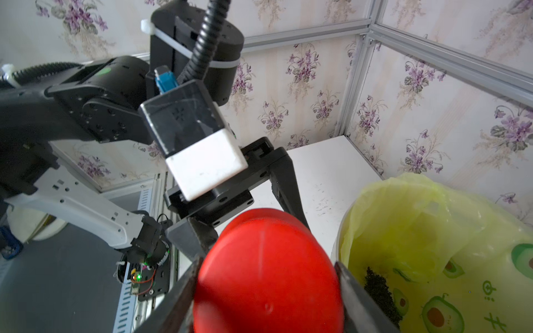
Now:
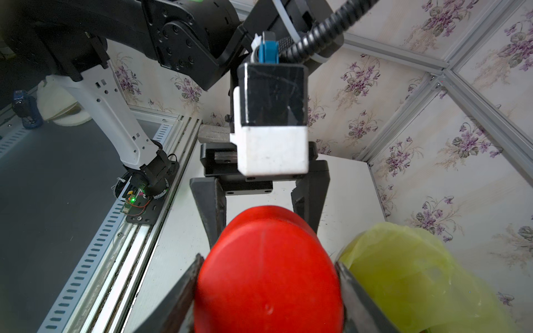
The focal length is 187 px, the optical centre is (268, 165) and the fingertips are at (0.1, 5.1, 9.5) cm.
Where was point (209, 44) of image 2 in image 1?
[131, 103]
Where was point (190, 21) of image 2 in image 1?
[104, 92]
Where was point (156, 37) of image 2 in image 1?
[82, 120]
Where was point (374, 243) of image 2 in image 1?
[367, 208]
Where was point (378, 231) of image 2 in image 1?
[366, 195]
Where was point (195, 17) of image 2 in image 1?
[107, 87]
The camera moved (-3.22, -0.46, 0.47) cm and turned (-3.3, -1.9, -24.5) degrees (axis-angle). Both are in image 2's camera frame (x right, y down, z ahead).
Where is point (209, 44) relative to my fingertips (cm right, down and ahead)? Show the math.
In image 1: (131, 103)
Lens distortion: small
Without the rotation = (131, 103) rotated by (3.3, 1.9, 24.5) degrees = (177, 42)
Parallax in x = 177 - 209 = -32 px
Pixels from centre = 177 - 268 = -91 px
Depth = (focal length * move right - pixels from centre * move ahead) / parallax = (187 * (-3.22) - (-91) * 0.47) / (-32) = (-602.14 - (-42.77)) / (-32) = -559.37 / (-32) = 17.5 cm
Right of the camera: about -5.5 cm
Down from the camera: about -10.6 cm
Offset = (right, down, depth) - fingertips = (-5.5, -10.6, 17.5) - (0.1, 5.1, 9.5) = (-5.6, -15.7, 8.0) cm
Would closing now pinch that exact spot? no
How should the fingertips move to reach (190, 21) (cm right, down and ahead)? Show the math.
In image 1: (104, 92)
Lens distortion: small
Without the rotation = (104, 92) rotated by (3.3, 1.9, 24.5) degrees = (156, 20)
Parallax in x = 156 - 190 = -34 px
Pixels from centre = 156 - 268 = -112 px
Depth = (focal length * move right - pixels from centre * move ahead) / parallax = (187 * (-3.22) - (-112) * 0.47) / (-34) = (-602.14 - (-52.64)) / (-34) = -549.5 / (-34) = 16.2 cm
Right of the camera: about -6.7 cm
Down from the camera: about -11.7 cm
Offset = (right, down, depth) - fingertips = (-6.7, -11.7, 16.2) - (0.1, 5.1, 9.5) = (-6.8, -16.8, 6.7) cm
Would closing now pinch that exact spot? no
